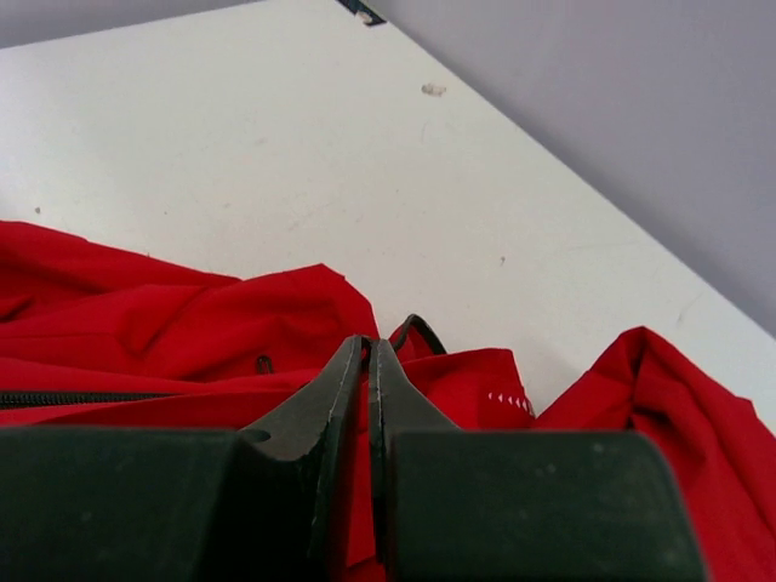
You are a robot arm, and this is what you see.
Operator: What's the lateral misalignment of the zipper teeth seen at (x=9, y=399) relative to the jaws?
Robot: 7.2 in left.
Operator: Would a 1.4 in advance of the TCP along its approach vector fall short of the zipper teeth seen at (x=9, y=399)? (yes/no)
Robot: No.
